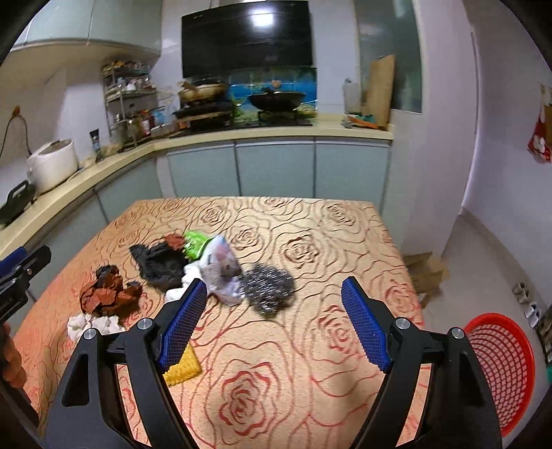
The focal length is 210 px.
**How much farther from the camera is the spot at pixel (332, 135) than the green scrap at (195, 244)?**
around 54.1 centimetres

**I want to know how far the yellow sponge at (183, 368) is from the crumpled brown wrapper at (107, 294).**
around 13.1 centimetres

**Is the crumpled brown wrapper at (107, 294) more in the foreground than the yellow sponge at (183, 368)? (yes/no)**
no

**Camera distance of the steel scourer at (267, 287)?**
around 21.9 centimetres

